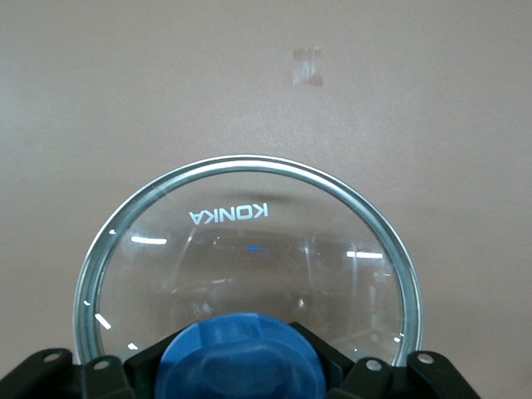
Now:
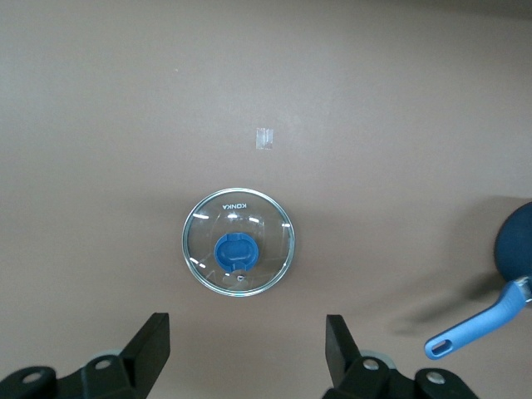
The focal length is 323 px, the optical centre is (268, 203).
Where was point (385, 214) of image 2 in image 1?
out of view
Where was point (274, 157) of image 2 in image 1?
[329, 101]
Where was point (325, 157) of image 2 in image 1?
[425, 96]
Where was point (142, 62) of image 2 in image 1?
out of view
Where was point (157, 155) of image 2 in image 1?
[113, 111]
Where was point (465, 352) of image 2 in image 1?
out of view
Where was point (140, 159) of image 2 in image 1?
[84, 119]
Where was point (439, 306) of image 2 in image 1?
out of view
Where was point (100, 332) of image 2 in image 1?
out of view
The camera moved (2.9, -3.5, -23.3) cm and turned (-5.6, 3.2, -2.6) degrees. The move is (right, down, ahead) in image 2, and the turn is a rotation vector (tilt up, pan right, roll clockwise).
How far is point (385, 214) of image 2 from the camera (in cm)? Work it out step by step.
Match in image 1: out of view, so can't triangulate
Estimated depth ~ 49.5 cm
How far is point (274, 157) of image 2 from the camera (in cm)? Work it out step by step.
Match in image 1: (329, 101)
Lens distortion: small
With the camera's turn undone = (329, 101) rotated by (5.6, -3.2, 2.6) degrees = (318, 69)
Disparity in y = 69 - 157 = -88 px
Pixels from centre = 69 - 203 = -134 px
Depth = (focal length * move down - pixels from centre * move ahead) / disparity = (323 * (-3.5) - (-134) * (-23.3)) / (-88) = (-1130.5 - 3122.2) / (-88) = -4252.7 / (-88) = 48.3 cm
